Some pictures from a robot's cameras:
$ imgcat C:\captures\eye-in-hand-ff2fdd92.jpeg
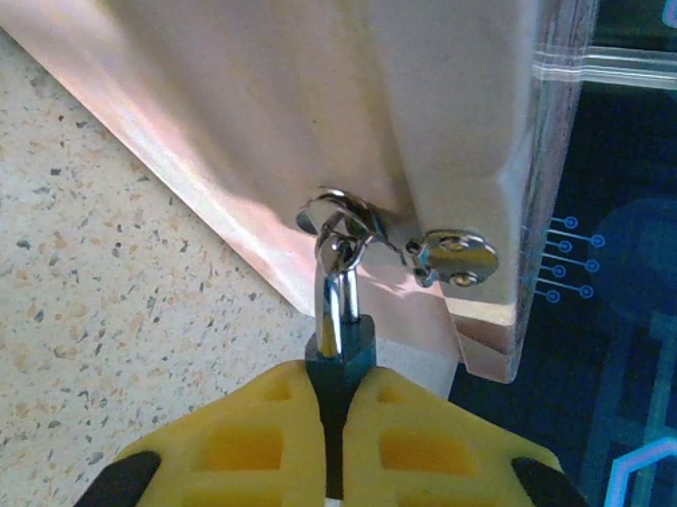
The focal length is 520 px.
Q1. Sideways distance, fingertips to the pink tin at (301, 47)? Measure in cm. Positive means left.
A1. +0.4

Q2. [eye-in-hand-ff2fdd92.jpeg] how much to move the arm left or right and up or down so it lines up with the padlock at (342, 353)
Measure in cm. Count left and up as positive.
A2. (-0.1, +1.4)

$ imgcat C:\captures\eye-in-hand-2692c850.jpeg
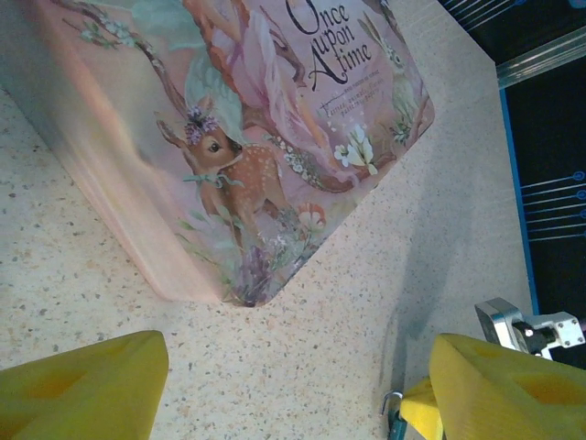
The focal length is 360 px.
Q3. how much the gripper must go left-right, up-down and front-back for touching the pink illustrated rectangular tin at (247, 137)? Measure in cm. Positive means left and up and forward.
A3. (+2.3, +3.3, +9.0)

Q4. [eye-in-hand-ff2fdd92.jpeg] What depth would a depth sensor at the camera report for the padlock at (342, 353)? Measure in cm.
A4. 8.3

